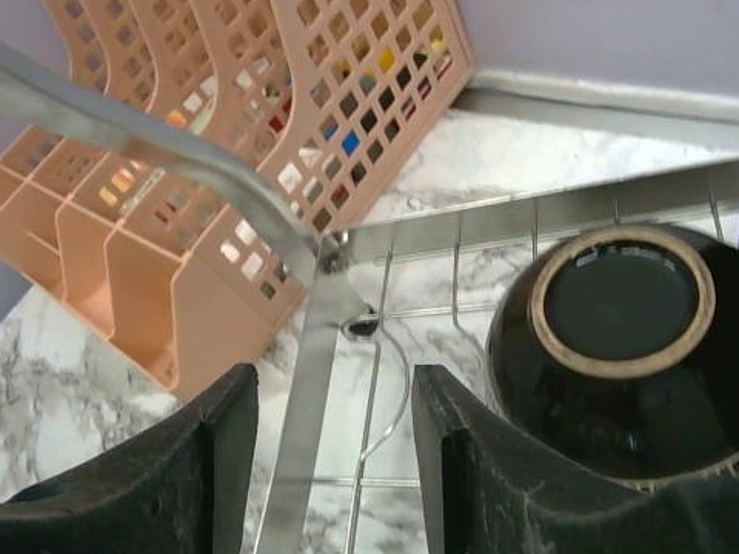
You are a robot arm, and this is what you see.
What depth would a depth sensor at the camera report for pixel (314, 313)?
293 mm
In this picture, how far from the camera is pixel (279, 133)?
456 mm
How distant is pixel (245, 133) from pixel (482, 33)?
182 mm
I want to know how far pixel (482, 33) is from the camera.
435 mm
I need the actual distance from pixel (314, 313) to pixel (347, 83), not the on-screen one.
160 mm
